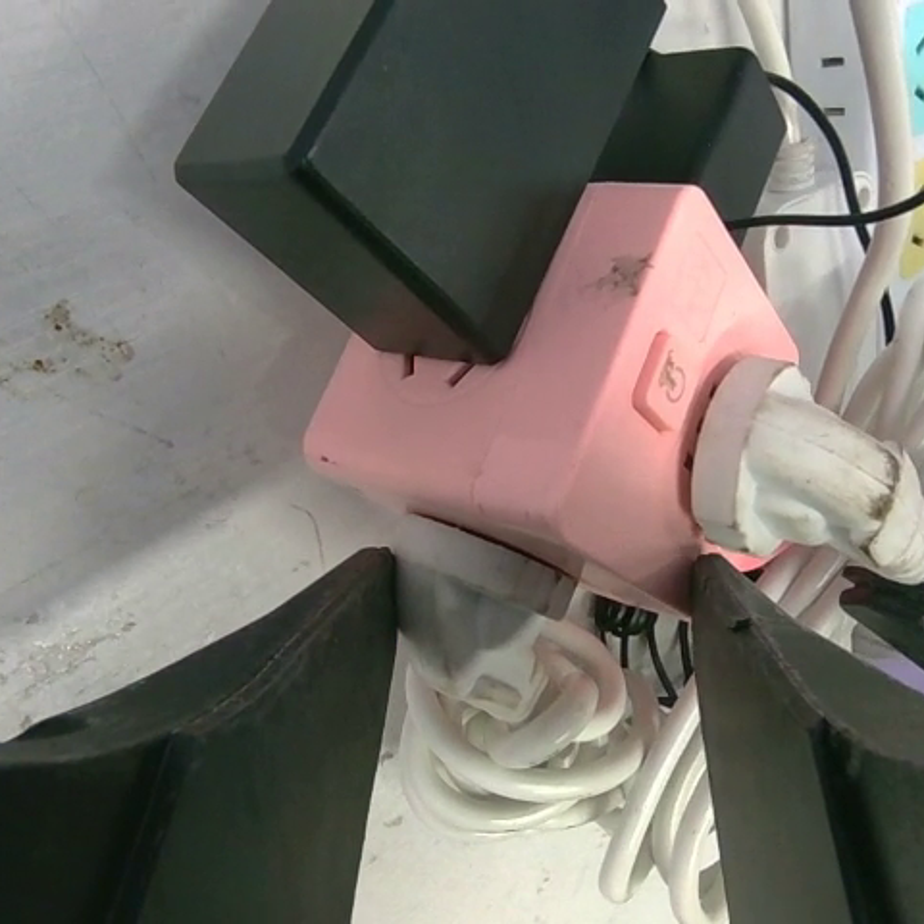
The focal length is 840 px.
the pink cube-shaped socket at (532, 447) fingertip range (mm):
38
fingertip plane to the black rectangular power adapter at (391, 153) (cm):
1.6
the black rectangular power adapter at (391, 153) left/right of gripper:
left
